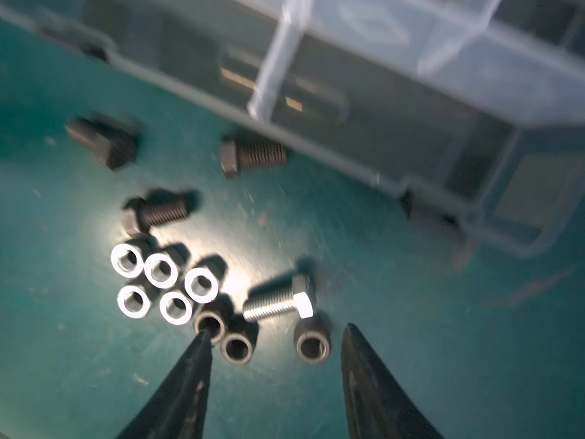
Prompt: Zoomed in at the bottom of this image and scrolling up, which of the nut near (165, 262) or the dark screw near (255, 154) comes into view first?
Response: the nut

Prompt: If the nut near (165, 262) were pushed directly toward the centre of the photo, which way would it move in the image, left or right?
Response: right

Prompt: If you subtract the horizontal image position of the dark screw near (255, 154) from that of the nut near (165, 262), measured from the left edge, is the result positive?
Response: no

